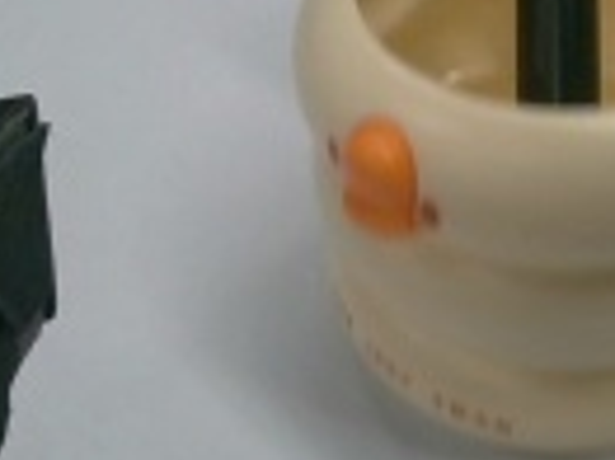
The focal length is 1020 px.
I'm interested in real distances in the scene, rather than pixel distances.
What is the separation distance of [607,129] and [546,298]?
0.118ft

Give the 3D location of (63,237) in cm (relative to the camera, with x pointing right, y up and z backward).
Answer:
(-6.8, -0.1, -29.3)

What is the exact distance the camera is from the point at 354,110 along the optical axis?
0.579 ft

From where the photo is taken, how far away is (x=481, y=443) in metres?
0.237

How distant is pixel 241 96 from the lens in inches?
12.62

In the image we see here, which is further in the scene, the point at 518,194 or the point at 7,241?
the point at 518,194

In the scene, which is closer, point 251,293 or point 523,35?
point 523,35

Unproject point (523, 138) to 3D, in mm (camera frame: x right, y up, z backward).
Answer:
(35, 15, -165)

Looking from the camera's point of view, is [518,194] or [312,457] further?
[312,457]

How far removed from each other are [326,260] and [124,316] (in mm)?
55

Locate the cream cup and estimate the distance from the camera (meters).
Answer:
(565,180), 0.165 meters

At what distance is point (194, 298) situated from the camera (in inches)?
10.77

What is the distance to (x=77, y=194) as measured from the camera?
0.303m

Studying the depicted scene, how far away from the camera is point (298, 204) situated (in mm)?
289

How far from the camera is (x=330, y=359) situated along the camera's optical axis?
25.6cm

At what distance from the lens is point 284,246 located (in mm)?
280

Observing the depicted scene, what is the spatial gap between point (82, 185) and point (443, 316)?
0.143 metres
